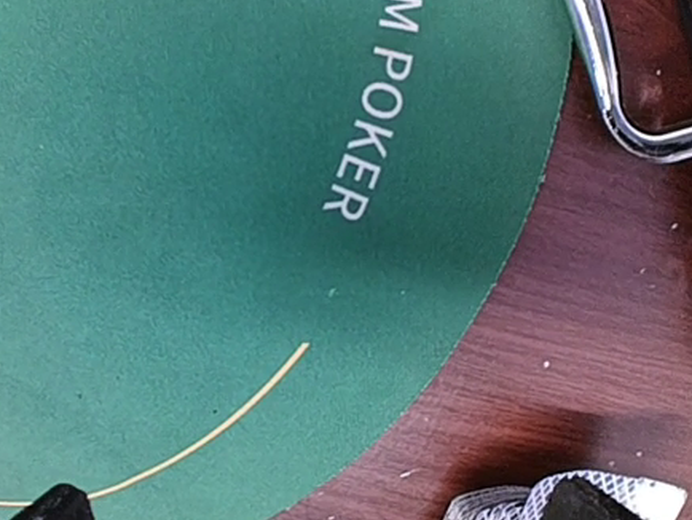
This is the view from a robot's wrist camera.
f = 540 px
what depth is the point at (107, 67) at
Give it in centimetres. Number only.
13.1
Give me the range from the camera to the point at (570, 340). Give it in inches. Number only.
6.3
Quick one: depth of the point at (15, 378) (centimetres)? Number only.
15.7
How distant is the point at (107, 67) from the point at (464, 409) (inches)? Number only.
5.8
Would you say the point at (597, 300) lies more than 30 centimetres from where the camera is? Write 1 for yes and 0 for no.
0
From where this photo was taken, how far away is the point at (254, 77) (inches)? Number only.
5.3
